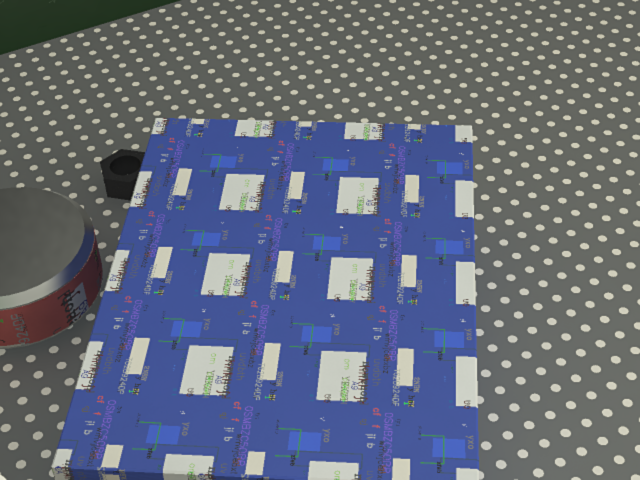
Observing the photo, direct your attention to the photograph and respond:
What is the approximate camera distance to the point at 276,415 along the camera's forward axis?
444mm

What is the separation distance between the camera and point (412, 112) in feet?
2.234

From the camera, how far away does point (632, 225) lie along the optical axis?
605 mm

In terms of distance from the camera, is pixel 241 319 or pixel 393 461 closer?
pixel 393 461

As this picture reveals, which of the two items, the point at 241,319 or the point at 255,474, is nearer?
the point at 255,474

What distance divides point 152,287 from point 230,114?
0.696 feet

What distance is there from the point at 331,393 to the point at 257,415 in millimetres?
30

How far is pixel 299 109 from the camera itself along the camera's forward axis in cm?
68.6

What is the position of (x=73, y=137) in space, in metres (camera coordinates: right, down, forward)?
(-0.142, -0.059, 0.674)

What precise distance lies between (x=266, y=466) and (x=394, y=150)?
188 millimetres

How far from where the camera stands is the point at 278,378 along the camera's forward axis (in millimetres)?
457

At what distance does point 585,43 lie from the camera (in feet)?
2.382

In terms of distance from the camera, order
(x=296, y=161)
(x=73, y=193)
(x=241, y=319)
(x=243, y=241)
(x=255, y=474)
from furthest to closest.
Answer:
(x=73, y=193) > (x=296, y=161) > (x=243, y=241) > (x=241, y=319) > (x=255, y=474)

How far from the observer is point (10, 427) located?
1.717 ft

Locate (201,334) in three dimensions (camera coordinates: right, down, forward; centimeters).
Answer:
(-4.8, 3.8, 47.5)

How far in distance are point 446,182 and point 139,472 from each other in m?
0.200

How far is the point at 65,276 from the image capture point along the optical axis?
545 mm

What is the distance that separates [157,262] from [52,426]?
3.55 inches

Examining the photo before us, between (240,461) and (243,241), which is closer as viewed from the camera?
(240,461)

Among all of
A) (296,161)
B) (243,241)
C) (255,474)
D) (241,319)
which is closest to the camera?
(255,474)

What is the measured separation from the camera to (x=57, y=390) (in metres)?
0.538

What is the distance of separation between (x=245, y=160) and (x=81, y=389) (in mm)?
149

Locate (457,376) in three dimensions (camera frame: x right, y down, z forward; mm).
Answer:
(53, 53, 455)
